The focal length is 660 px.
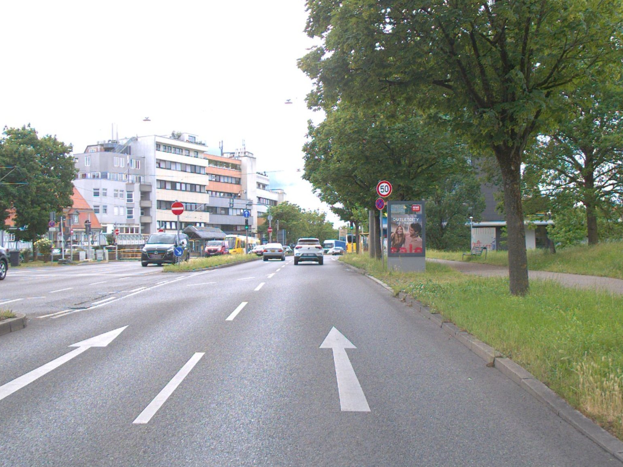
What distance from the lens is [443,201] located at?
7061cm

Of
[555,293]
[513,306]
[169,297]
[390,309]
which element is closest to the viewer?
[513,306]

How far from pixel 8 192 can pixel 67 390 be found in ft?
160

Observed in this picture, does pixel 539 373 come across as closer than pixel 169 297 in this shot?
Yes

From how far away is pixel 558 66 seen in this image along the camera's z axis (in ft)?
37.5

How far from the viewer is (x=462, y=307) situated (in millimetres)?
10723

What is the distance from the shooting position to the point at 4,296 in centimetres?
1565

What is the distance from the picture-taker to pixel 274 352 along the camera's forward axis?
27.3 ft

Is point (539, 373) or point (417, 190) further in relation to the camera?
point (417, 190)

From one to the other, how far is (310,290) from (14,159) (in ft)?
141

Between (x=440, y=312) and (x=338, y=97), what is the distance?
5.50m

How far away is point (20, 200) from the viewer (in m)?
54.7

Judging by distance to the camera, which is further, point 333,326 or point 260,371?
point 333,326

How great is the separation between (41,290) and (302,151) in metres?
19.0

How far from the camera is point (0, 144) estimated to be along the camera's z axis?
50.6 meters

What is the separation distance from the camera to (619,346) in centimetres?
685

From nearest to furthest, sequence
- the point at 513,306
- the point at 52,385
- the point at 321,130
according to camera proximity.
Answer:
the point at 52,385
the point at 513,306
the point at 321,130

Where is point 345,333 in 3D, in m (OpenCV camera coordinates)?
(0.50, 1.42, 9.76)

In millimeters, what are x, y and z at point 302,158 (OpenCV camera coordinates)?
(-484, -3792, 34761)

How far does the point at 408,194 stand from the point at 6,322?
787 inches

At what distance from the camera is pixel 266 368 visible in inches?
290

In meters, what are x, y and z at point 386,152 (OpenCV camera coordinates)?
(3.10, -3.17, 26.82)

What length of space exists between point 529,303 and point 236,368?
15.6 ft
